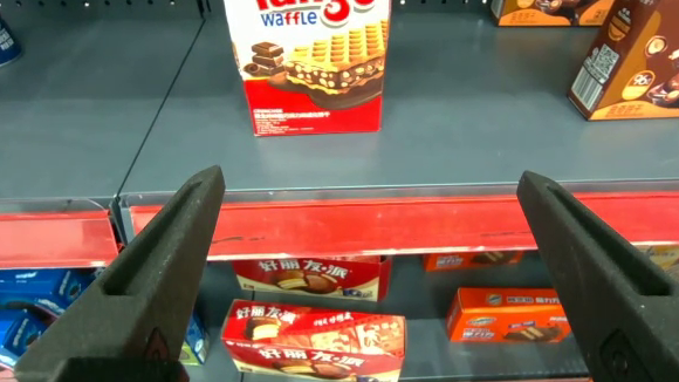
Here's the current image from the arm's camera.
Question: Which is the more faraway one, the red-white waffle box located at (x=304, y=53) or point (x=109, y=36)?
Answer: point (x=109, y=36)

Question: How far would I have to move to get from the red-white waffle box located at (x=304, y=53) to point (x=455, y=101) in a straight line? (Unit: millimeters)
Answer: 142

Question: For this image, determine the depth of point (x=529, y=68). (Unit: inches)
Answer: 13.9

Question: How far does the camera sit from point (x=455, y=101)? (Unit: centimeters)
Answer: 31.2

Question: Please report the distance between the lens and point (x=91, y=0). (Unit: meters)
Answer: 0.403

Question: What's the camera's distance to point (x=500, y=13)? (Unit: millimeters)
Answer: 398

